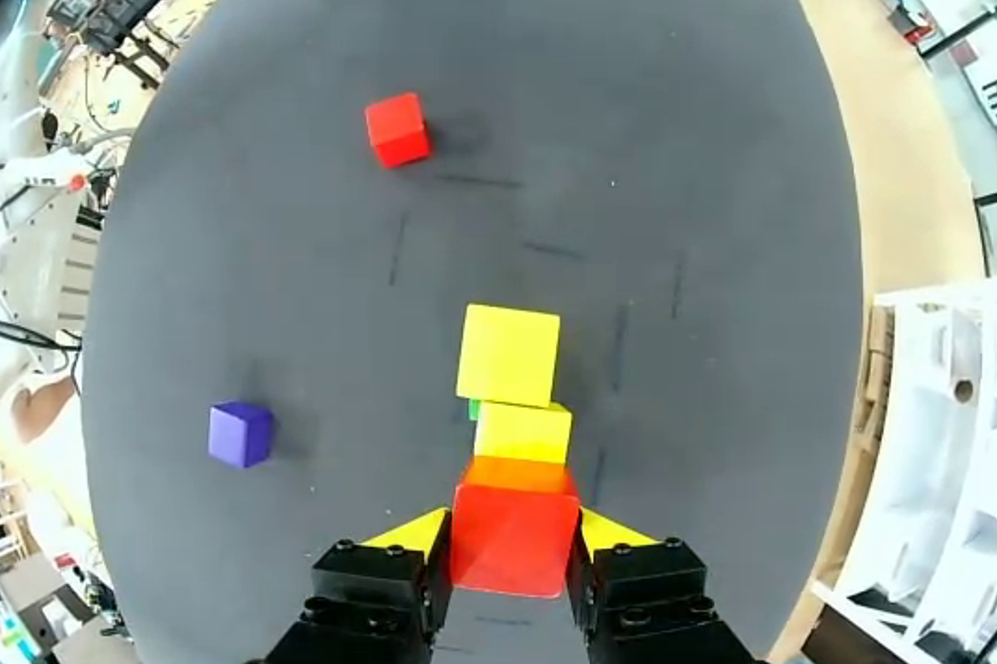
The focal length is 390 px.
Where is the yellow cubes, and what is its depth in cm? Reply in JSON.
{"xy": [508, 356], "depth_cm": 12.4}
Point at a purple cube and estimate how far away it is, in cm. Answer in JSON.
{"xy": [242, 432], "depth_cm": 17.4}
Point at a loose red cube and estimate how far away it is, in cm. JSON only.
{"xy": [397, 129], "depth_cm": 17.5}
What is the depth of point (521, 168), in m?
0.207
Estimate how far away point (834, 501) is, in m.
0.220
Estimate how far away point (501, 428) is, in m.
0.122
